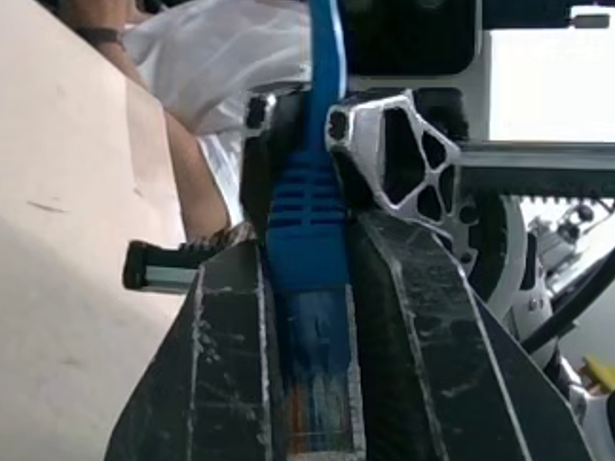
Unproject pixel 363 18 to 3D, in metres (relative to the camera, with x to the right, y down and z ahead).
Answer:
(0.014, -0.054, 0.192)

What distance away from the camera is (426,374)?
6.6cm

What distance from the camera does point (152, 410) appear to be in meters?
0.06

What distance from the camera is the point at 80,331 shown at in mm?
306

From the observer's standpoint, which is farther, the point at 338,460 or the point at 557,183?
the point at 557,183

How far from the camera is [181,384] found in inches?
2.57

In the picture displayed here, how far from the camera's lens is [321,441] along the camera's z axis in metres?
0.08

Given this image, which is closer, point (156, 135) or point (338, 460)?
point (338, 460)

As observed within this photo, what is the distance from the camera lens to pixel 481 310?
0.07 meters

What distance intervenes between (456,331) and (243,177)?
4.4cm

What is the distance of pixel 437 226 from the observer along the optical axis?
140 millimetres

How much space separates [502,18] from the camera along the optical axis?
0.572ft

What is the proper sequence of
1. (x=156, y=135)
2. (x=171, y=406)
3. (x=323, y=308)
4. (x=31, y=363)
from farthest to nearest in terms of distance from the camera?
(x=156, y=135) > (x=31, y=363) > (x=323, y=308) > (x=171, y=406)

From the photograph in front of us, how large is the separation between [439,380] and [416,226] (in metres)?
0.03

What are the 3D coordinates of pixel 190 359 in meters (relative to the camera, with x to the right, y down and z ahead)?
(-0.011, 0.012, 0.068)

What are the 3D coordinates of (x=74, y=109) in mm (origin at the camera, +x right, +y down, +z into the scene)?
(-156, -82, 491)

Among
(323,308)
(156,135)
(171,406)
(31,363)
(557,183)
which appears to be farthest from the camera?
(156,135)

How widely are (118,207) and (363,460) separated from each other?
0.37 meters

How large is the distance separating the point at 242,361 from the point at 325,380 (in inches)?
0.68

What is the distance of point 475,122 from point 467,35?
0.072 ft

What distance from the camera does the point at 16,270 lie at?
0.980 ft

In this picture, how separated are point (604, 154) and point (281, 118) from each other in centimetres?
8.2

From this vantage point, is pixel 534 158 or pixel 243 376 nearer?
pixel 243 376
